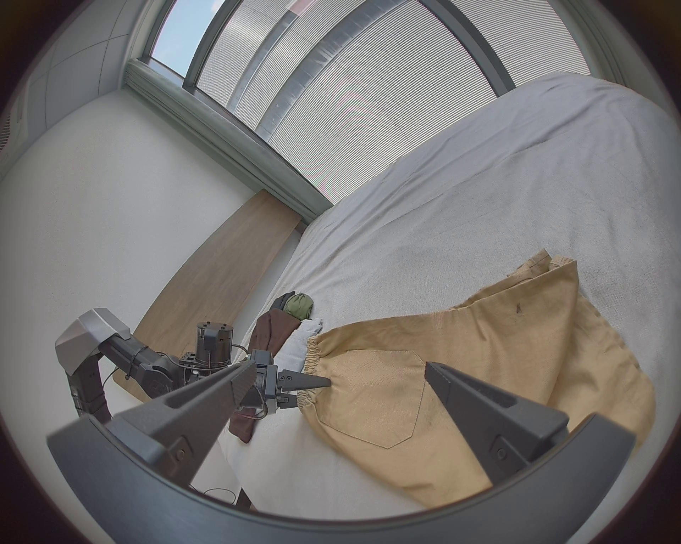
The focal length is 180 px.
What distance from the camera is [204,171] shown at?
3.454 feet

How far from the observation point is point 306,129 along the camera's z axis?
1.017 m

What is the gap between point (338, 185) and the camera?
4.167ft

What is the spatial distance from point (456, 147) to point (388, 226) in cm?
40.8

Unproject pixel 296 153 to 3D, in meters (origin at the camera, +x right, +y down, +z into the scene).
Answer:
(-0.311, -0.850, 1.158)

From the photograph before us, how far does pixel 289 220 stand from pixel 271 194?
26.0 centimetres

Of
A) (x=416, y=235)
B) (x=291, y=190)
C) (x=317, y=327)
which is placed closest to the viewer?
(x=416, y=235)

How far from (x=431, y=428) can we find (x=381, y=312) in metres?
0.208

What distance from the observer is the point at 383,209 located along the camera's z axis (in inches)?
23.39

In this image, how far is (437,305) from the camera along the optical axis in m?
0.252

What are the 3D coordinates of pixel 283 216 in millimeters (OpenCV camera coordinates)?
(-425, -420, 1318)

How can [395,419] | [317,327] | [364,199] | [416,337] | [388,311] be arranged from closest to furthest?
1. [395,419]
2. [416,337]
3. [388,311]
4. [317,327]
5. [364,199]

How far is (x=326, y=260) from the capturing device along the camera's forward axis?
0.677 m

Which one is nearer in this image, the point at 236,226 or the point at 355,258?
the point at 355,258

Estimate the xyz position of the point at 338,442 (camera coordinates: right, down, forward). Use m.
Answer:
(-0.002, 0.209, 0.176)

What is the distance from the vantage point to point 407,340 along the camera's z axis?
230 millimetres

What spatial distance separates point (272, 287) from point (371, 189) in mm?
797

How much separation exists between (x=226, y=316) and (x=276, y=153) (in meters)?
1.156

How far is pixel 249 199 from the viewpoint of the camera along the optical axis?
3.894 feet

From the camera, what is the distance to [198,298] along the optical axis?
780 mm

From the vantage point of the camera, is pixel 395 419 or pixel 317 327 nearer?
pixel 395 419

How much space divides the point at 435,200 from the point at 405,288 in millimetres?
252

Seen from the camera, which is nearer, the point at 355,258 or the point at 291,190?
the point at 355,258
